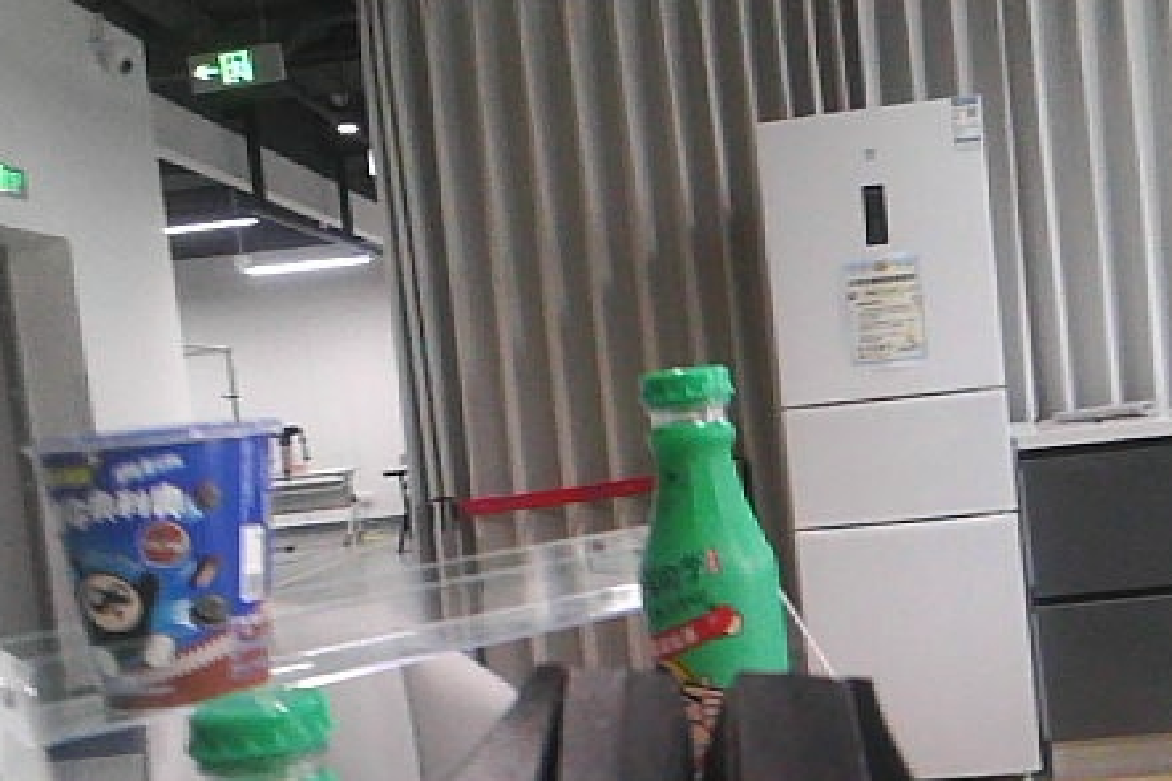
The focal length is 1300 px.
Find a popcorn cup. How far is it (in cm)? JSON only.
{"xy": [160, 508], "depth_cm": 50.3}
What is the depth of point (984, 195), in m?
3.65
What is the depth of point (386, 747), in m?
1.57
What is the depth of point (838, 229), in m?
3.69
